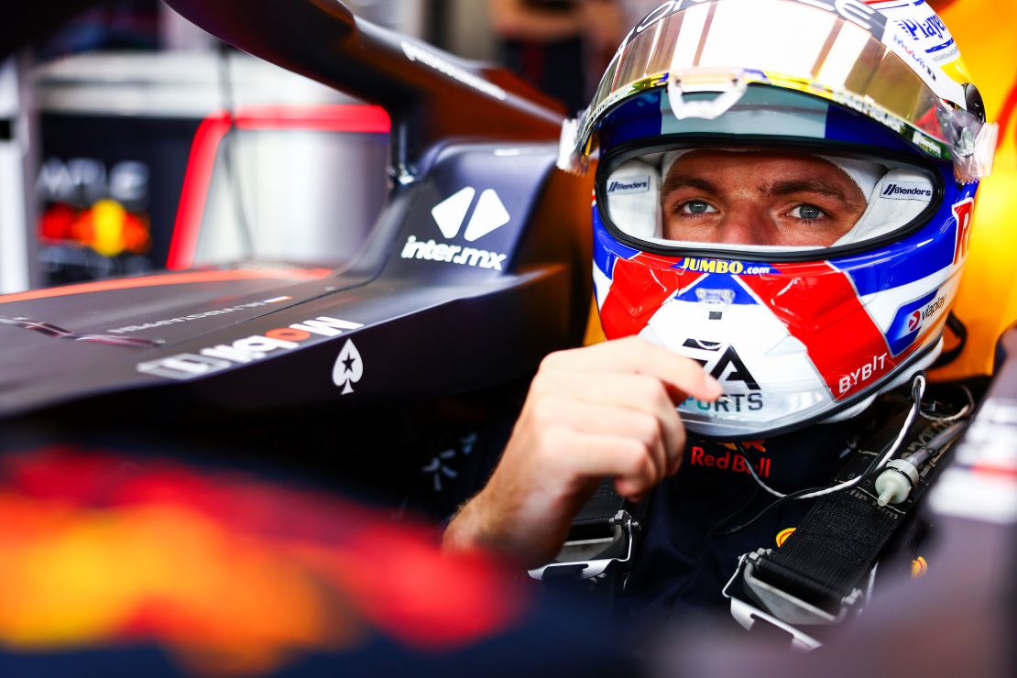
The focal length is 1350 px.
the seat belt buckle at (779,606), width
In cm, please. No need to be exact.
7 cm.

